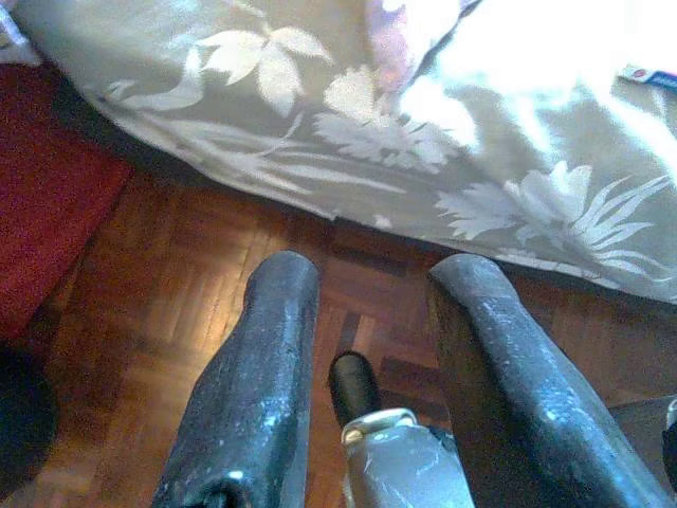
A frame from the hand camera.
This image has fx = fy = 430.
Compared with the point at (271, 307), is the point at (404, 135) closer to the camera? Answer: no
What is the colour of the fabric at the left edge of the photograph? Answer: The fabric at the left edge is red.
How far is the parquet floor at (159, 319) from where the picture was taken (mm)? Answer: 684 millimetres, roughly.
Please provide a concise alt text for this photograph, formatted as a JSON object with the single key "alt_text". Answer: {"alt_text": "Two dark gripper fingers pointing towards patterned fabric above a wooden floor."}
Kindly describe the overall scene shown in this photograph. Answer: The photograph looks down past two dark gripper fingers towards a wooden floor and a light fabric with a pale floral pattern. A dark rod with a silver-coloured fitting lies between the fingers. Bright light falls on the upper right of the fabric, and a red surface is visible on the left.
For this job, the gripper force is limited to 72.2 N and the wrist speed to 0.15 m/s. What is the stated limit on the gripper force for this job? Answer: 72.2 N
